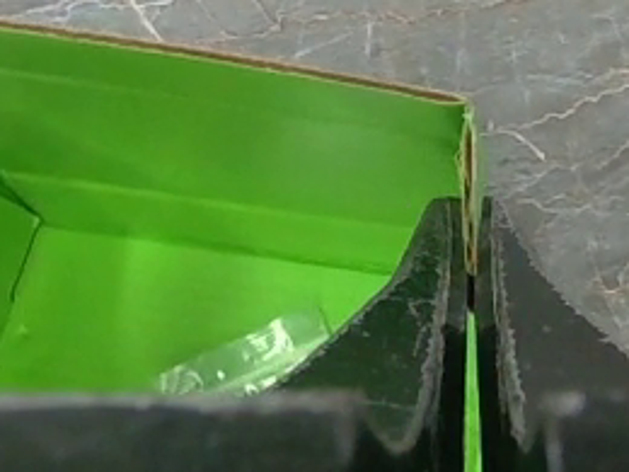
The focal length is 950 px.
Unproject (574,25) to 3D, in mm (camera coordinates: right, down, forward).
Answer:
(68, -55, 237)

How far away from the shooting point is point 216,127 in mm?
172

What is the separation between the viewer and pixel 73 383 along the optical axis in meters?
0.23

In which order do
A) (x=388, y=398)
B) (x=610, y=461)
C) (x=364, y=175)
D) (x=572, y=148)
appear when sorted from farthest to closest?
1. (x=572, y=148)
2. (x=364, y=175)
3. (x=388, y=398)
4. (x=610, y=461)

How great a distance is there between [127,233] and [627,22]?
0.448 ft

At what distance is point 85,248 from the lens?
0.798 feet

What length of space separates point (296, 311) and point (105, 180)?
0.171ft

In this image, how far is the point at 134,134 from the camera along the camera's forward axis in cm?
18.4

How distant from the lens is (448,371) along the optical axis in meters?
0.09

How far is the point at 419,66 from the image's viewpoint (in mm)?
244

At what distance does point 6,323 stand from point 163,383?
4.2 cm

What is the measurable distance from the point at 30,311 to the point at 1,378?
16mm

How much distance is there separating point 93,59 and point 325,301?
0.311ft

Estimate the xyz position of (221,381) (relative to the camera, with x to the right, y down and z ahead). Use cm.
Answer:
(-2.0, 3.2, 22.8)

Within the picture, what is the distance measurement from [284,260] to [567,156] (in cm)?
7.3

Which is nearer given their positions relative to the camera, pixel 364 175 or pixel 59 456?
pixel 59 456

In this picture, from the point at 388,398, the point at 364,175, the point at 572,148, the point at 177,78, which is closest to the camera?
the point at 388,398

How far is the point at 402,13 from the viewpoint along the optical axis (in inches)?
9.82

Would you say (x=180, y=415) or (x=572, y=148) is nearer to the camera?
(x=180, y=415)

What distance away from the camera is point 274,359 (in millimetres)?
227

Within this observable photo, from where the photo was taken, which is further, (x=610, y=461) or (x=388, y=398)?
(x=388, y=398)

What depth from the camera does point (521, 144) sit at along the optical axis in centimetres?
23.2

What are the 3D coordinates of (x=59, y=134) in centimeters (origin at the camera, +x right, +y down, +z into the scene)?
(-4.8, -2.0, 19.2)
